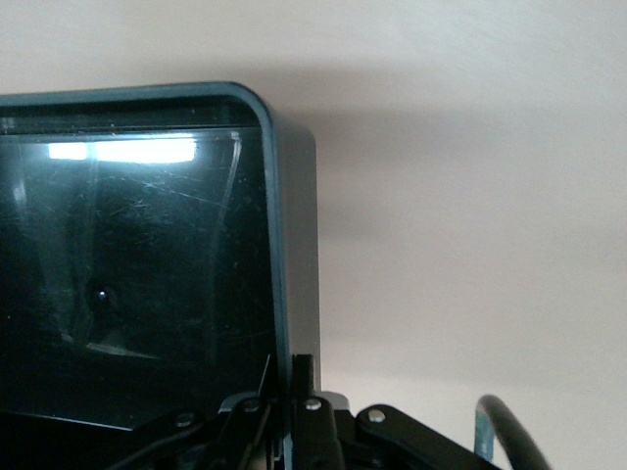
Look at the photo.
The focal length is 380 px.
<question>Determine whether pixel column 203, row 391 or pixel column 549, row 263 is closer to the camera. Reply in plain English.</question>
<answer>Looks like pixel column 203, row 391.</answer>
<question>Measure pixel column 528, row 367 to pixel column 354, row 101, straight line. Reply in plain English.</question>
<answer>Roughly 12.1 inches in a straight line.</answer>
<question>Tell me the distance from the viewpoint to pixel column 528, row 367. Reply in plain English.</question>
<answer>Roughly 14.6 inches.</answer>
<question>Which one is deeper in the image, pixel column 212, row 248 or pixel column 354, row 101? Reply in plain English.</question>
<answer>The more distant is pixel column 354, row 101.</answer>
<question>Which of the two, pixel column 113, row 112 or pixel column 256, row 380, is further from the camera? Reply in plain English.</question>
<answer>Pixel column 256, row 380, I'd say.</answer>
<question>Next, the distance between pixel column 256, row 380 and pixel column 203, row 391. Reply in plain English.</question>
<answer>Roughly 1.6 inches.</answer>
